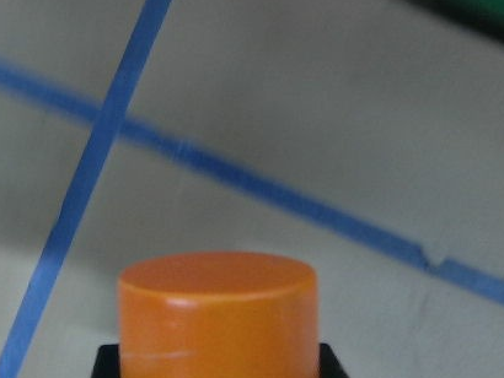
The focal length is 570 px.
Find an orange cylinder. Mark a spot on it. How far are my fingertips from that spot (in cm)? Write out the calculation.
Where the fingertips would meet: at (212, 375), depth ≈ 16.0 cm
Orange cylinder: at (218, 331), depth ≈ 11.3 cm
Ahead = object depth - fingertip depth = 11.3 - 16.0 = -4.7 cm
Right of the fingertips ≈ -0.3 cm
Down from the fingertips ≈ -2.6 cm
Distance = √(ahead² + right² + down²) = √((-4.7)² + (-0.3)² + (-2.6)²) = 5.4 cm
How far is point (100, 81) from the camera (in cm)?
24.1
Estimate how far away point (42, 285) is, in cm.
24.8
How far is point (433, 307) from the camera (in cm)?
25.4
